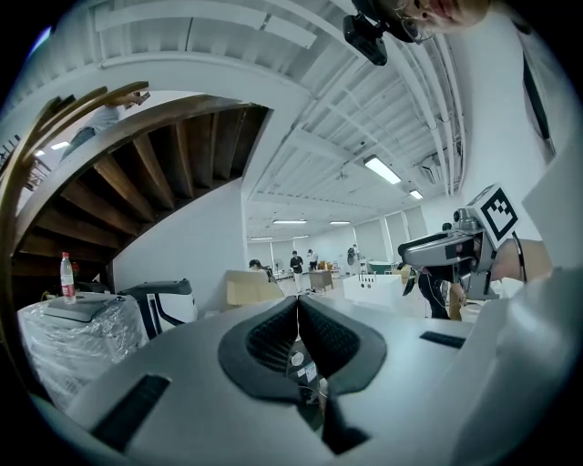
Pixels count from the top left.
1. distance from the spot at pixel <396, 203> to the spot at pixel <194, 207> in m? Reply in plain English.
My estimate is 5.92 m.
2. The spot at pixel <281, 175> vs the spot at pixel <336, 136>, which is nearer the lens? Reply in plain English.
The spot at pixel <336, 136> is closer.
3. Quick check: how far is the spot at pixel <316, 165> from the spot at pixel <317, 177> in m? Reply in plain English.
About 0.40 m, straight-line.
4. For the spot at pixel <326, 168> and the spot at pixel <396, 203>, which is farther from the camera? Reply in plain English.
That would be the spot at pixel <396, 203>.
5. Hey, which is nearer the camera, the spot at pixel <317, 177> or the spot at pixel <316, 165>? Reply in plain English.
The closer one is the spot at pixel <316, 165>.
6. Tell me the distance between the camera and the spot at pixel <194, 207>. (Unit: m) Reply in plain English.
The depth is 1.53 m.
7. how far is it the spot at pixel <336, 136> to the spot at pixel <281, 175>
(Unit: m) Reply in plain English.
Somewhere around 1.12 m.
